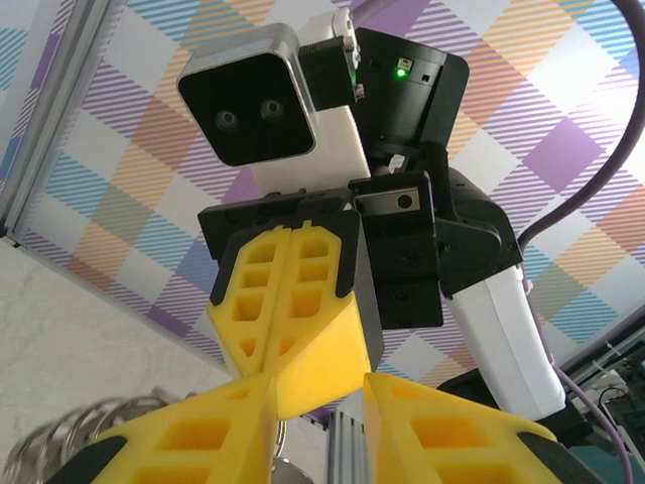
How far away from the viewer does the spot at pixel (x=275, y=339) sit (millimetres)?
114
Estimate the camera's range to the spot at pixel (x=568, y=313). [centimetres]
72.9
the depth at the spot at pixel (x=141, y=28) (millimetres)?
581
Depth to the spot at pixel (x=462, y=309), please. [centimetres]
28.7
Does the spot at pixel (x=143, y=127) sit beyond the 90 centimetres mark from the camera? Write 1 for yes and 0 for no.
0
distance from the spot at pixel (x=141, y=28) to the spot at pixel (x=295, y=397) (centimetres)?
64.6
